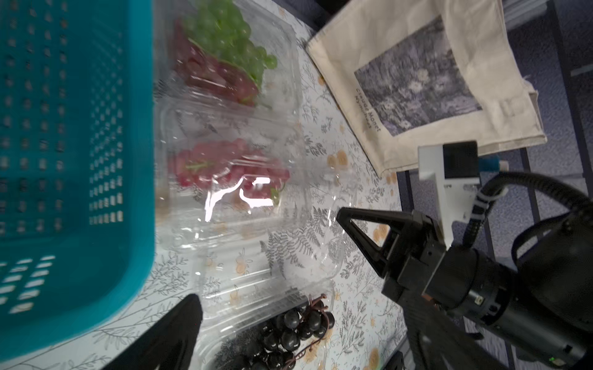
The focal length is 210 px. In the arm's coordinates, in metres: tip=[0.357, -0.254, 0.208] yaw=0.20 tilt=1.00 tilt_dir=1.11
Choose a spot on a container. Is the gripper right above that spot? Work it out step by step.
Container: pixel (77, 204)
Spot straight below the gripper: (181, 267)
Gap right in the image ≈ -0.089 m
Gap up in the image ≈ 0.055 m
Image right, in the arm's axes = (cos(yaw), sin(yaw)) = (cos(0.20), sin(0.20)) = (0.980, 0.199)
Image up, in the arm's axes = (-sin(yaw), cos(yaw)) = (-0.199, 0.980)
Move = gap right * image right + gap up * image up = -0.089 * (0.980, 0.199) + 0.055 * (-0.199, 0.980) = (-0.098, 0.036) m
Goal = tip + move = (0.357, -0.254) + (-0.098, 0.036) = (0.259, -0.218) m
Distance to move = sqrt((-0.098)^2 + 0.036^2) = 0.104 m
Lined up (within 0.02 m)? 0.104 >= 0.02, so no
